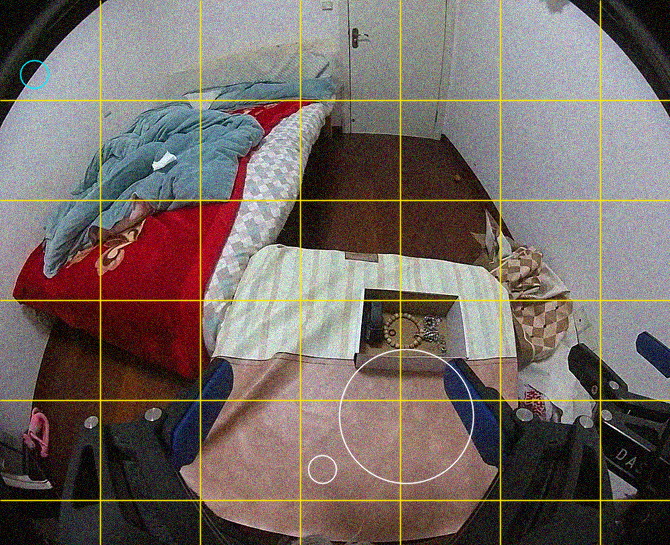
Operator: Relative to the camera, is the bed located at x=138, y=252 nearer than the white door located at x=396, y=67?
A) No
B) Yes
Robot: B
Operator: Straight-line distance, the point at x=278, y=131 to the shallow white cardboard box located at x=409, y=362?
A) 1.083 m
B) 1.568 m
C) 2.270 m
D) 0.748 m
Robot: A
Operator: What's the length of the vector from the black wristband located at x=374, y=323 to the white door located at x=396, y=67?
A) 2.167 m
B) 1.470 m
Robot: A
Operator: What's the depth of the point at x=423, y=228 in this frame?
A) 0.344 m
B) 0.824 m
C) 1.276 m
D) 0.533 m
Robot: C
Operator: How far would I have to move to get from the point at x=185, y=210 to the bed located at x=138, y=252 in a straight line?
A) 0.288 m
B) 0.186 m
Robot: B
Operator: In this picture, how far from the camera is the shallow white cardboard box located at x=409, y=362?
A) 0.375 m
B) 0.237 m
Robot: A
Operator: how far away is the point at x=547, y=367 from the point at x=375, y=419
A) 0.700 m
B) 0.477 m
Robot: A
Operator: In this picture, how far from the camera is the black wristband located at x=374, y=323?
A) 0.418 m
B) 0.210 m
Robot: A
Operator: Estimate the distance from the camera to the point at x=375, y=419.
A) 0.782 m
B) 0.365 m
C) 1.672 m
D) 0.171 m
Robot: B
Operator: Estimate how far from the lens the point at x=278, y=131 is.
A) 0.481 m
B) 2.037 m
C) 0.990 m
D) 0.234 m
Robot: C
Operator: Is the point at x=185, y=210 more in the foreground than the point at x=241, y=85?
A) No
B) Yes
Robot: B
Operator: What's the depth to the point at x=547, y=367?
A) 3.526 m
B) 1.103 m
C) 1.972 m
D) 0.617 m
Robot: D
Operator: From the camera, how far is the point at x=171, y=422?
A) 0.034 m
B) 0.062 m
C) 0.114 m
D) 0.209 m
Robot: B
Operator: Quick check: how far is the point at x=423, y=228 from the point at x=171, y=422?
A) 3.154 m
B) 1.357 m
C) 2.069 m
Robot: B
